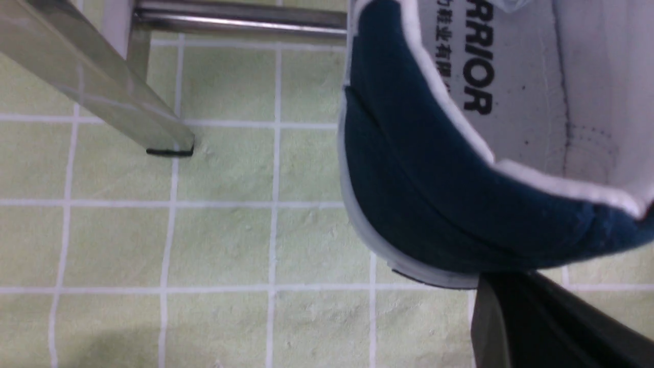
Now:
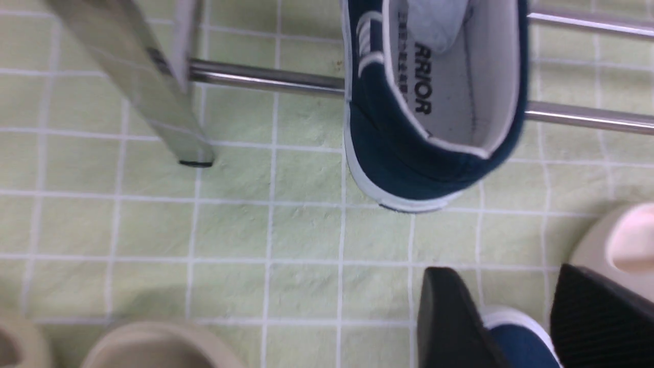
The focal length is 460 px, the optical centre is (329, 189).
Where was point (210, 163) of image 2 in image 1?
[190, 152]
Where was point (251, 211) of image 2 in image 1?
[247, 218]
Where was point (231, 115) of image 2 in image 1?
[218, 85]
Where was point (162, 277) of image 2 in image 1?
[126, 313]
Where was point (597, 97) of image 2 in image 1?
out of view
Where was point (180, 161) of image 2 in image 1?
[148, 150]
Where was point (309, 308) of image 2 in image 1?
[331, 353]
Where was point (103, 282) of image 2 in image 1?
[48, 320]
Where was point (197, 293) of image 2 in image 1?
[175, 336]
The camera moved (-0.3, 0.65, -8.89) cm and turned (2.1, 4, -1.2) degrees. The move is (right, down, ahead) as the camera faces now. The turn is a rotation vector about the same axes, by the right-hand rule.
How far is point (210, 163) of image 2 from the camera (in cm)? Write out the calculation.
In image 1: (190, 152)
Lens distortion: small
Corrected for the turn = (190, 152) rotated by (-2.1, -4, 1.2) degrees = (155, 165)
Parallax in x = 155 − 210 = -55 px
Pixels from centre = 155 − 329 = -174 px
Depth = (focal length × move right − pixels from centre × move ahead) / parallax = (460 × (-0.3) − (-174) × (-8.89)) / (-55) = (-138 − 1546.86) / (-55) = -1684.86 / (-55) = 30.6 cm
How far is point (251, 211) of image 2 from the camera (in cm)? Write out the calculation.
In image 1: (247, 218)
Lens distortion: small
Corrected for the turn = (247, 218) rotated by (-2.1, -4, 1.2) degrees = (212, 233)
Parallax in x = 212 − 251 = -39 px
Pixels from centre = 212 − 329 = -117 px
Depth = (focal length × move right − pixels from centre × move ahead) / parallax = (460 × (-0.3) − (-117) × (-8.89)) / (-39) = (-138 − 1040.13) / (-39) = -1178.13 / (-39) = 30.2 cm
